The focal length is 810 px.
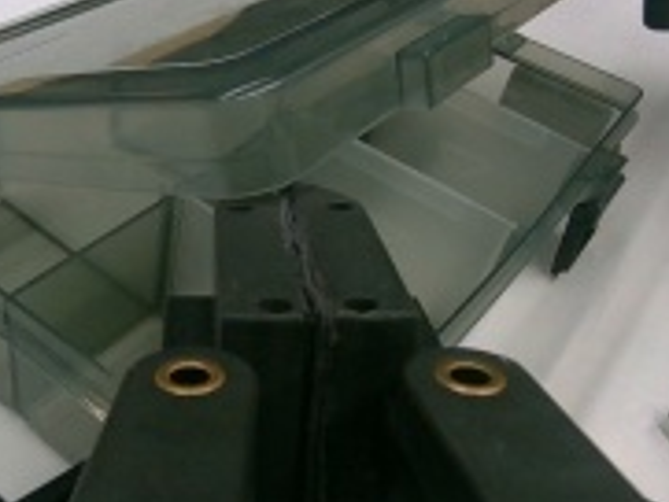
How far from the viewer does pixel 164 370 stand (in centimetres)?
7.6

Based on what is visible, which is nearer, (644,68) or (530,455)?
(530,455)

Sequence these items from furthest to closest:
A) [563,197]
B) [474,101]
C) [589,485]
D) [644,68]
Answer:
[644,68], [474,101], [563,197], [589,485]

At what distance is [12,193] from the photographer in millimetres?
211

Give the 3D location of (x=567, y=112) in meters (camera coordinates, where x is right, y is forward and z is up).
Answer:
(0.071, 0.263, 0.043)

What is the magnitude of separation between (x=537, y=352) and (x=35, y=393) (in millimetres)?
135

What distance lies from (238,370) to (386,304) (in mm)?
18

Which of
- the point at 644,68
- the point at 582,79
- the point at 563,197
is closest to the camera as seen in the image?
the point at 563,197

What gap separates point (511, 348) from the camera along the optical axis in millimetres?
224

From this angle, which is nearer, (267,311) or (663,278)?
(267,311)

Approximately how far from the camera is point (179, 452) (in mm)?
65

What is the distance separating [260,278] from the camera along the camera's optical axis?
0.089 m

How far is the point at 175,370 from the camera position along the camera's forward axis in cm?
7.6

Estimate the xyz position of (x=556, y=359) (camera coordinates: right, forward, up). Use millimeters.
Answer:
(59, 225, -30)

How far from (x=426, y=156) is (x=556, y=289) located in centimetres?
5.5

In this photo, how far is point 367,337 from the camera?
83 mm

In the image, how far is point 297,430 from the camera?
8.5 cm

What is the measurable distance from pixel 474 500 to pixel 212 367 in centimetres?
2.7

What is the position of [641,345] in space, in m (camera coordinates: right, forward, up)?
(0.085, 0.238, -0.027)

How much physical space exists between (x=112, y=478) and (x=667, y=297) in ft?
0.749

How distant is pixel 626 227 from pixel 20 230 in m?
0.196

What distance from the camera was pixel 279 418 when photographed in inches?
3.34

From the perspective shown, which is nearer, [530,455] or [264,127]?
[530,455]
